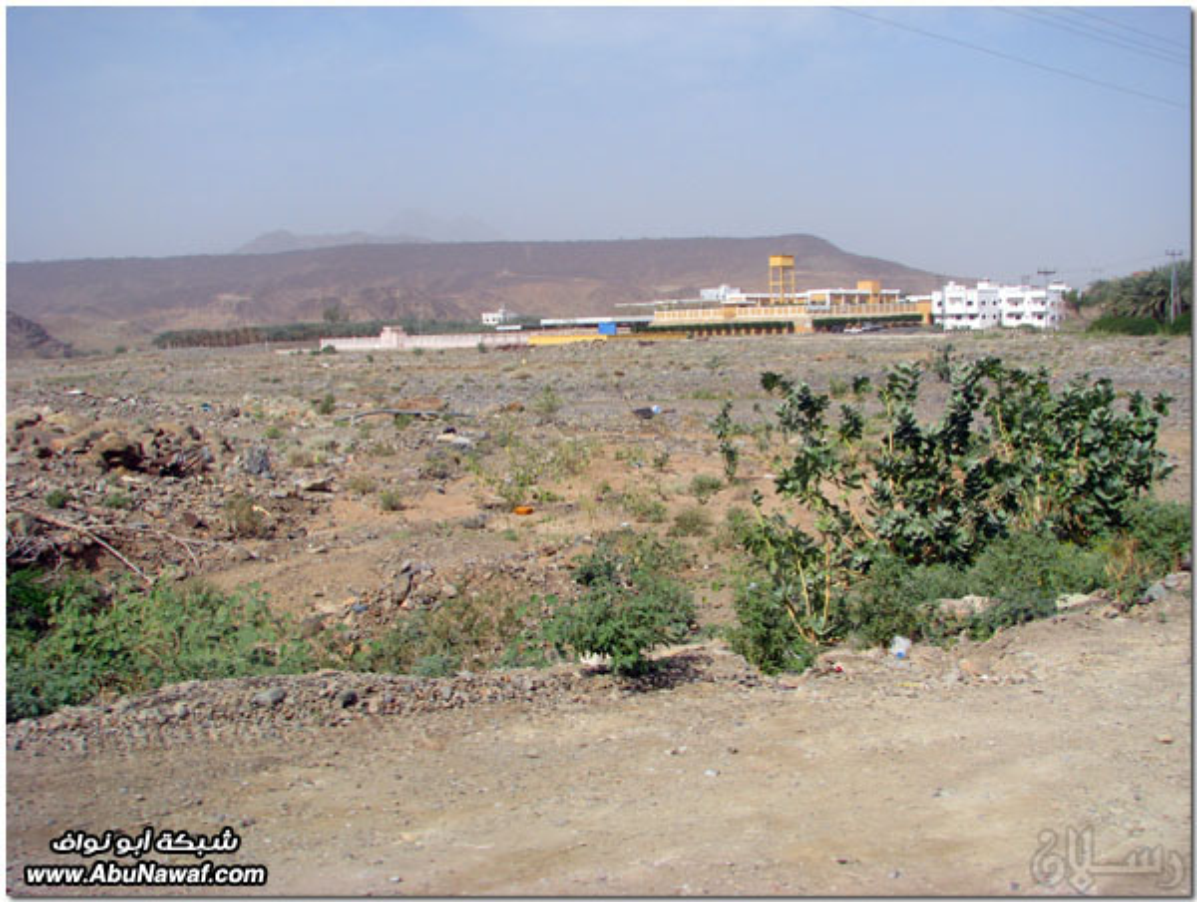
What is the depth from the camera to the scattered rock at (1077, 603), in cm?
830.5
